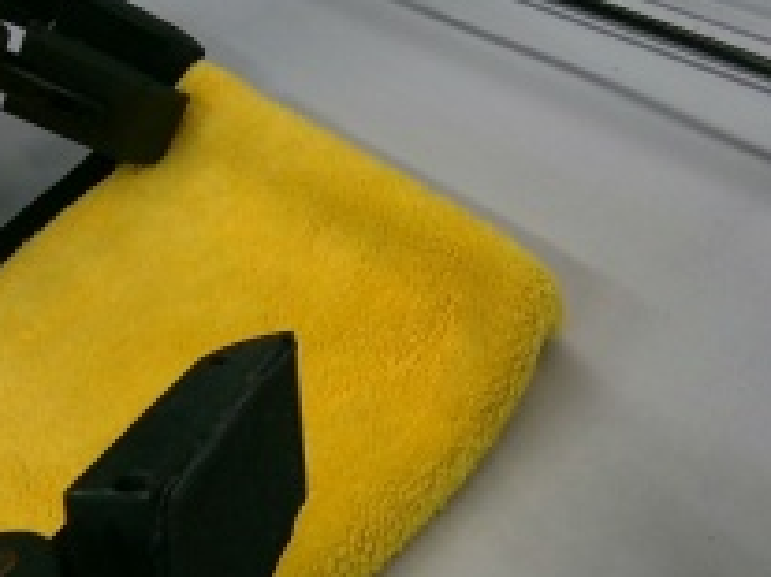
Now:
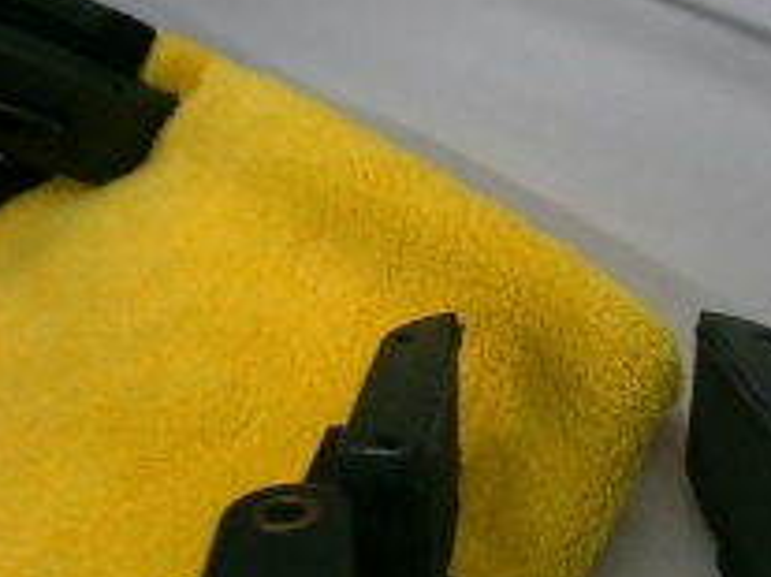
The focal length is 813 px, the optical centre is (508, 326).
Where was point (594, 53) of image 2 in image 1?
[532, 113]
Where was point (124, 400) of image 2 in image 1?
[184, 336]
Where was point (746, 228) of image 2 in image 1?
[626, 233]
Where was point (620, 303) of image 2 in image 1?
[530, 272]
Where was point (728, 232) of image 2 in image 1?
[613, 235]
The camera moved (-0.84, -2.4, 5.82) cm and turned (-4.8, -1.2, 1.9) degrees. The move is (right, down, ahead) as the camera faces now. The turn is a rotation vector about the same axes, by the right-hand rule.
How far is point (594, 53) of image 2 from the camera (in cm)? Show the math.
In image 1: (532, 113)
Lens distortion: small
Without the rotation = (532, 113) rotated by (4.8, 1.2, -1.9) degrees = (541, 37)
Parallax in x = 541 − 594 = -53 px
Pixels from centre = 541 − 508 = 33 px
Depth = (focal length × move right − pixels from centre × move ahead) ÷ parallax = (813 × (-0.84) − 33 × 5.82) ÷ (-53) = (-682.92 − 192.06) ÷ (-53) = -874.98 ÷ (-53) = 16.5 cm
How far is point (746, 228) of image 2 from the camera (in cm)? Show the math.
In image 1: (626, 233)
Lens distortion: small
Without the rotation = (626, 233) rotated by (4.8, 1.2, -1.9) degrees = (641, 159)
Parallax in x = 641 − 746 = -105 px
Pixels from centre = 641 − 508 = 133 px
Depth = (focal length × move right − pixels from centre × move ahead) ÷ parallax = (813 × (-0.84) − 133 × 5.82) ÷ (-105) = (-682.92 − 774.06) ÷ (-105) = -1456.98 ÷ (-105) = 13.9 cm
